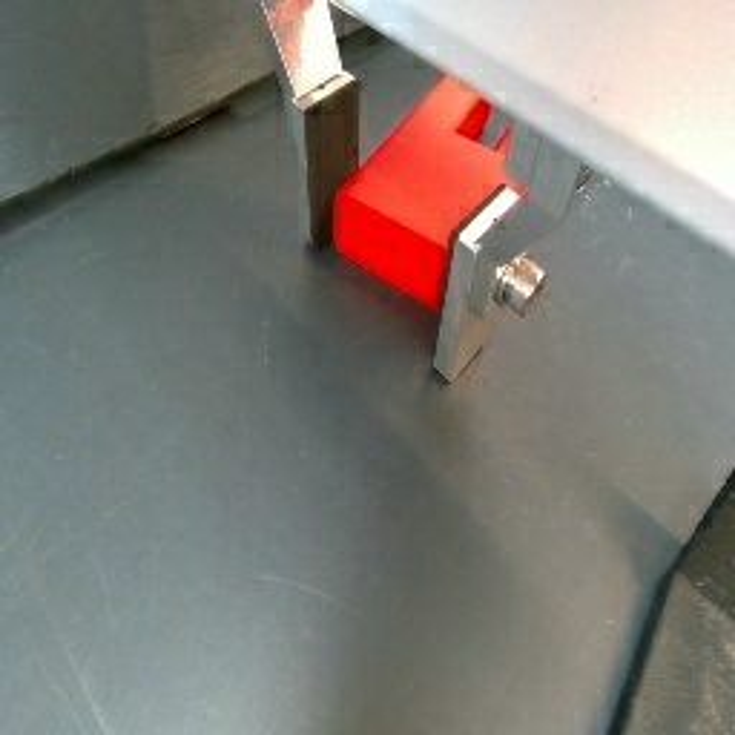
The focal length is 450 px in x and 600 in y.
Query: Please report the distance between the lens and the spot at (x=457, y=371). Report lengths in cm. Round it. Answer in JSON.
Result: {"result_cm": 13}
Query: What is the depth value of the spot at (x=641, y=535)? Report lengths in cm. Round it. Answer in JSON.
Result: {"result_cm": 11}
Query: Which sits further from the lens, the spot at (x=254, y=595) or the spot at (x=498, y=50)? Answer in JSON.
Result: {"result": "spot at (x=254, y=595)"}
